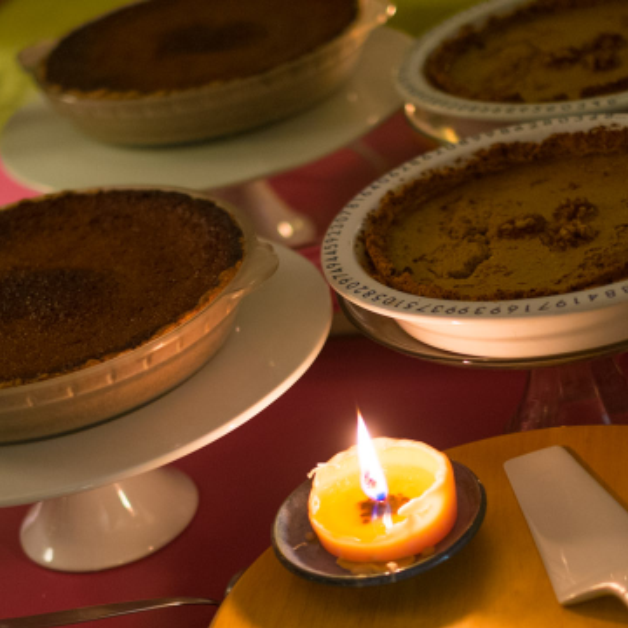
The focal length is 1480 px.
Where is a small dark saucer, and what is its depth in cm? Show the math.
Location: (335, 573)
Edges: (274, 552), (484, 517)
Size in pixels = √((484 - 274)² + (552 - 517)²) = 213 px
Actual size ≈ 10.6 cm
Distance from the camera = focal length × actual size / size in pixels = 1480 × 10.6 / 213 = 73.7 cm
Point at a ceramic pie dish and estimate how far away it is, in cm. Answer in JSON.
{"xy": [53, 389], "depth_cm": 76.3}
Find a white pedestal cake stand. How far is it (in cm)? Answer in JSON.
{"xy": [77, 466], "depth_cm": 76.7}
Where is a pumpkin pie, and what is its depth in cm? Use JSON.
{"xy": [35, 292], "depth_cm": 87.6}
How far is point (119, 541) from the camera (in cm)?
88.9
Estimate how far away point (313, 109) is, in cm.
111.1
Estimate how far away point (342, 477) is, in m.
0.761
